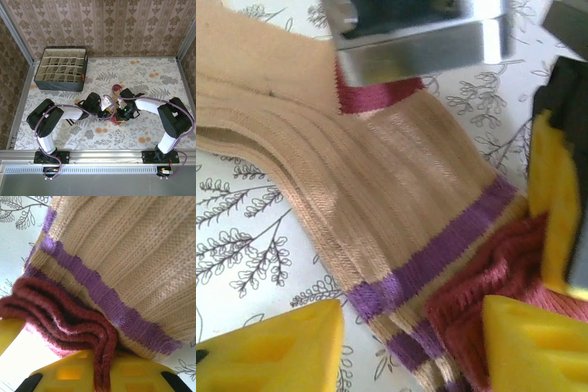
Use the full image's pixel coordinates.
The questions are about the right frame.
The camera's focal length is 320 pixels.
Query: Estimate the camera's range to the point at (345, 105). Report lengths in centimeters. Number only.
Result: 14.6
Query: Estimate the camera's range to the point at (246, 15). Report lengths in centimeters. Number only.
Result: 16.4
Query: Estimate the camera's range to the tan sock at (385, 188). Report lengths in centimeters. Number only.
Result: 13.4
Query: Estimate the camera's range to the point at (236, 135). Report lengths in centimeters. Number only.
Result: 13.2
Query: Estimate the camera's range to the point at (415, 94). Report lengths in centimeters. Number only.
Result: 15.1
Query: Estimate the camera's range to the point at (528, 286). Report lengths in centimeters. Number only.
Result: 10.8
